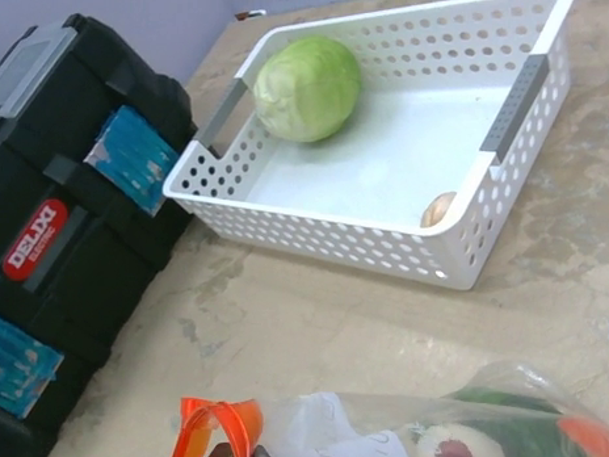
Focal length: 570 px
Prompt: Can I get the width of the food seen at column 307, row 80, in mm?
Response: 96

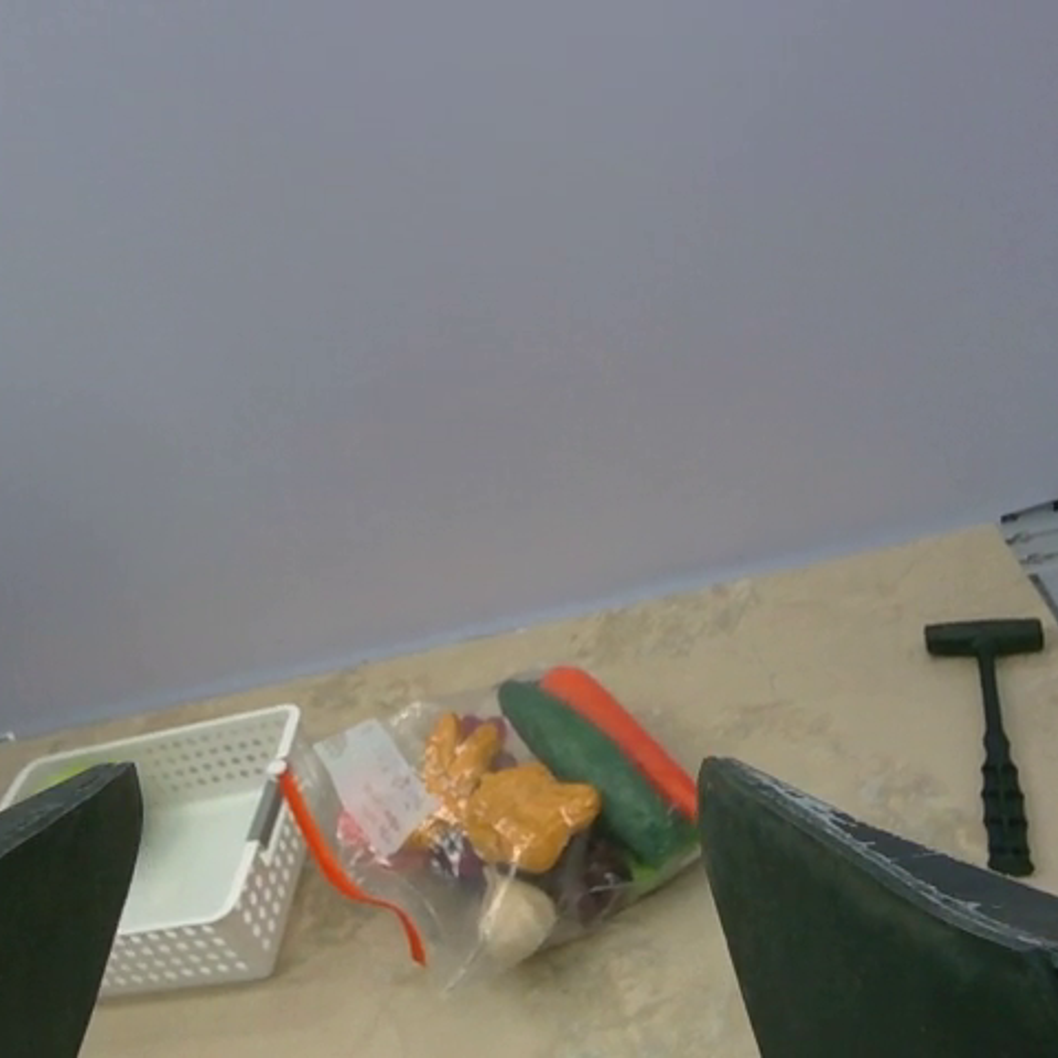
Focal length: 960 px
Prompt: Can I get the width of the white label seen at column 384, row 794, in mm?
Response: 51

